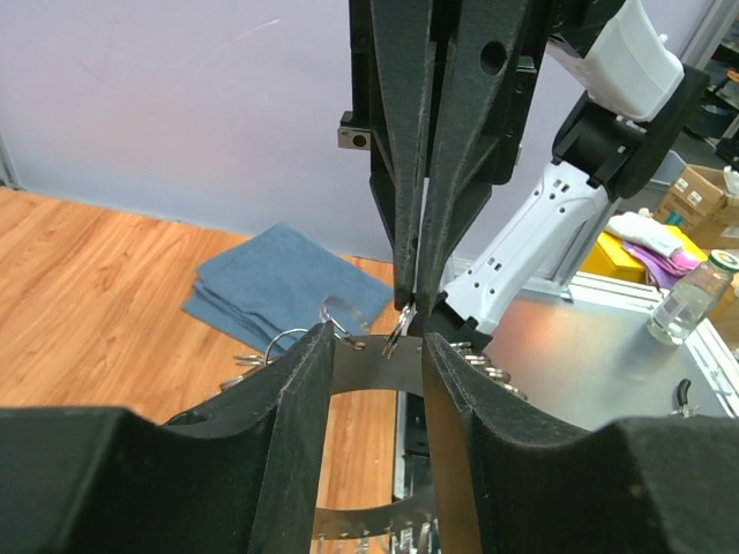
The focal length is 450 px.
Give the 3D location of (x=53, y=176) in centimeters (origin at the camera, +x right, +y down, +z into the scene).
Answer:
(-57.1, -18.6, 78.8)

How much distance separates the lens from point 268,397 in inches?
3.36

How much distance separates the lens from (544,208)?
18.39 inches

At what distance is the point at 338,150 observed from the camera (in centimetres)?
72.8

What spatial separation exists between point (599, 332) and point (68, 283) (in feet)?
2.70

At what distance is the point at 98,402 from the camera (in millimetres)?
501

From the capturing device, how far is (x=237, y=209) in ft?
2.66

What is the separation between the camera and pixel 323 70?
0.65 m

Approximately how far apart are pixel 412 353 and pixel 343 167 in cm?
63.1

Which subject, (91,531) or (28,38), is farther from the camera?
(28,38)

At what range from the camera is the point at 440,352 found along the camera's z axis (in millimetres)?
116

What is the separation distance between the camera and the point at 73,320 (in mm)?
575

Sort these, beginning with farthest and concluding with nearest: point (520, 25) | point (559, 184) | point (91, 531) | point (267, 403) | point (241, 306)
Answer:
1. point (241, 306)
2. point (559, 184)
3. point (520, 25)
4. point (267, 403)
5. point (91, 531)

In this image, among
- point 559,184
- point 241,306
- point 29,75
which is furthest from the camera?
point 29,75

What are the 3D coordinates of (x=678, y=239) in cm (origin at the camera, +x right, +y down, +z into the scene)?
(85.2, -11.7, 126.0)

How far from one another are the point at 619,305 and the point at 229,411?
0.89 m

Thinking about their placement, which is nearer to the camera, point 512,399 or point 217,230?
point 512,399

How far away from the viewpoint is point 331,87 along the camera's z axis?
2.176 ft

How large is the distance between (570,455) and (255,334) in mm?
601

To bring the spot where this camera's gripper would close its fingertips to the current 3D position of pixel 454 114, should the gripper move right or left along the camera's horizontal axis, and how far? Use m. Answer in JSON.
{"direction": "right", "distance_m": 0.024}

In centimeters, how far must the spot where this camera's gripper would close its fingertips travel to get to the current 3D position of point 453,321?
36.0

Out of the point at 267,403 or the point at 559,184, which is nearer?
the point at 267,403

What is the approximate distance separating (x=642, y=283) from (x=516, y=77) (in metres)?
1.20

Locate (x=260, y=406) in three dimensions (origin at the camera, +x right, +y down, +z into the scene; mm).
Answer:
(-21, 22, 80)

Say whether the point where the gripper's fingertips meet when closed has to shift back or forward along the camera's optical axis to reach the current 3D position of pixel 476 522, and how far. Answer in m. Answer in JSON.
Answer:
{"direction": "back", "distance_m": 0.084}

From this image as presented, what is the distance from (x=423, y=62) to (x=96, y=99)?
29.63 inches

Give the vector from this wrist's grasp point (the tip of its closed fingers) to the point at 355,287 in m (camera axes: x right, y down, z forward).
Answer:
(-0.033, -0.008, 0.550)
